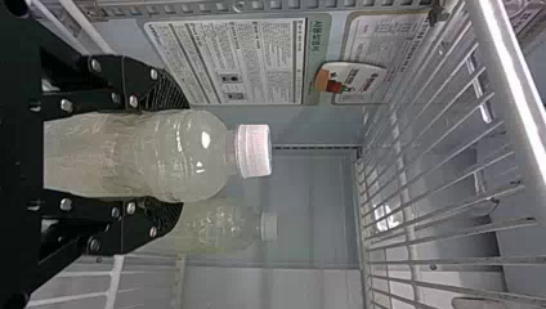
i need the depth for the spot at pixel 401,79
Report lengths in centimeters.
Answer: Approx. 28.1 centimeters.
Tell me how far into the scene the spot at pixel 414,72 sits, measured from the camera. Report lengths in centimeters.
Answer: Approx. 25.0 centimeters.
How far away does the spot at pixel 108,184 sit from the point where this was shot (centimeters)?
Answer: Approx. 14.3 centimeters.
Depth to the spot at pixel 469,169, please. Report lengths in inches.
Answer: Approx. 6.7 inches.
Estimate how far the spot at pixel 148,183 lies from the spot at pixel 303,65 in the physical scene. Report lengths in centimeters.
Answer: Approx. 19.6 centimeters.
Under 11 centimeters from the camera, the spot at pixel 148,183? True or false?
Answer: False.
